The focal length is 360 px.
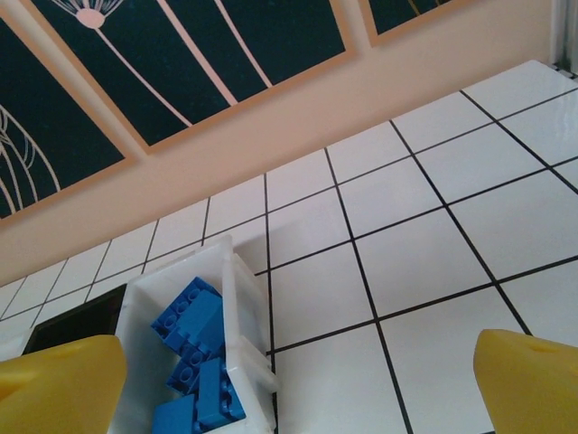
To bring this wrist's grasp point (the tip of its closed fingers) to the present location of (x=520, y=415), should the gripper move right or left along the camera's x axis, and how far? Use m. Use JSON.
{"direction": "right", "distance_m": 0.047}

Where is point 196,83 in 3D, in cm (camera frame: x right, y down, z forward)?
(-12.2, -18.2, 47.2)

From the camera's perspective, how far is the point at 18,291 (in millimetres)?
633

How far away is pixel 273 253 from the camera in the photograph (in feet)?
1.378

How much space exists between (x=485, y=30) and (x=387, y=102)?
0.474 ft

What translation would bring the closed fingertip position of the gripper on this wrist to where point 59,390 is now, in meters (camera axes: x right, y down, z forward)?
(-0.047, -0.001, -0.024)

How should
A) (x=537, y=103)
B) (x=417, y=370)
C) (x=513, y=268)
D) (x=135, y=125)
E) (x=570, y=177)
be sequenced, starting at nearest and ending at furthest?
(x=417, y=370), (x=513, y=268), (x=570, y=177), (x=537, y=103), (x=135, y=125)

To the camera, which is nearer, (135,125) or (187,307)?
(187,307)

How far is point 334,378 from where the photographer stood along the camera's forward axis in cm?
28.7

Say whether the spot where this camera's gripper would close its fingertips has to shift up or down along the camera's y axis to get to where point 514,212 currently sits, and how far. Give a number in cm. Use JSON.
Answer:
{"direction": "up", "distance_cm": 4.2}

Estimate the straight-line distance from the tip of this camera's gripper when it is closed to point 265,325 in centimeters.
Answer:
26.6

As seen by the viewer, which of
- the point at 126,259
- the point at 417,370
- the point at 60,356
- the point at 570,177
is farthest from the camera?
the point at 126,259

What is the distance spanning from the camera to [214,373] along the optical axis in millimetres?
297

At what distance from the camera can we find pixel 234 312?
279mm

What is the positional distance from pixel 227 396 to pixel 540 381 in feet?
0.857

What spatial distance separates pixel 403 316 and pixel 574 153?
23.3cm

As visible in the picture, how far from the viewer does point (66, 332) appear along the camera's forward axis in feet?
1.197

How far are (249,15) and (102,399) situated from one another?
17.57 inches

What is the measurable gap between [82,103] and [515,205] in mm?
529

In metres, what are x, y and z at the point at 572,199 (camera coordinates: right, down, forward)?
(0.246, -0.019, 0.307)

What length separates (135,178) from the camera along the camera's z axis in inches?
21.88

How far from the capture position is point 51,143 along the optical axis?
50.8 cm

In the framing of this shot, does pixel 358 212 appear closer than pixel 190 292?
No

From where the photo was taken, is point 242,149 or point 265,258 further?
point 242,149

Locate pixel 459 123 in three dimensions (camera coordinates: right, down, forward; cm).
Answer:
(21.2, -12.1, 44.0)

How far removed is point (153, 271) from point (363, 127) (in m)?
0.352

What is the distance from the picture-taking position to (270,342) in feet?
1.107
